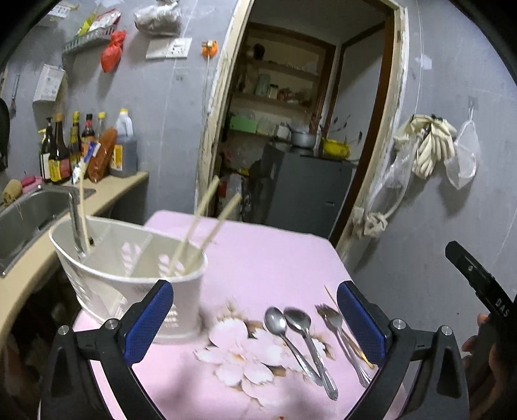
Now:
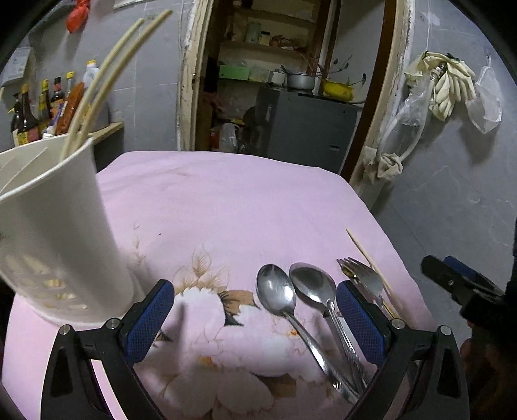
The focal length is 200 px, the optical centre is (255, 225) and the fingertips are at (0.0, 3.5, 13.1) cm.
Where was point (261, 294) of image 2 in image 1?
[267, 323]
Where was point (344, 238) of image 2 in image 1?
[322, 291]
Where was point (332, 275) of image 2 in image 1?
[310, 315]
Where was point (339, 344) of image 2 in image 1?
[312, 354]
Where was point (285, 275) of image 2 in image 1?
[281, 313]
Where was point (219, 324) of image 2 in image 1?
[244, 337]
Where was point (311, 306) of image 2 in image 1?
[296, 331]
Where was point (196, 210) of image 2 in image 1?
[226, 271]
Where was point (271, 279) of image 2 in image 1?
[273, 315]
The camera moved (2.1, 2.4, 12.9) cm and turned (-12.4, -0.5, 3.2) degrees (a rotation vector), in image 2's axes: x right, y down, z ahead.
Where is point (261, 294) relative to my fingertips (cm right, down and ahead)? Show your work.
In image 1: (267, 323)
Lens distortion: too large to triangulate
Estimated depth ≈ 15.4 cm
Right of the camera ≈ 0.5 cm
Down from the camera ≈ 5.6 cm
Offset = (right, down, depth) - fingertips = (0.5, 5.6, 15.4) - (0.0, 3.5, 13.1) = (0.5, 2.1, 2.3) cm
Between the fingers? no
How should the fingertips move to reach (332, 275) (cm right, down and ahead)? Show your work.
In image 1: (310, 315)
Lens distortion: too large to triangulate
Estimated depth ≈ 18.7 cm
Right of the camera ≈ 7.8 cm
Down from the camera ≈ 5.1 cm
Offset = (right, down, depth) - fingertips = (7.8, 5.1, 18.7) - (0.0, 3.5, 13.1) = (7.8, 1.6, 5.6) cm
Between the fingers? no
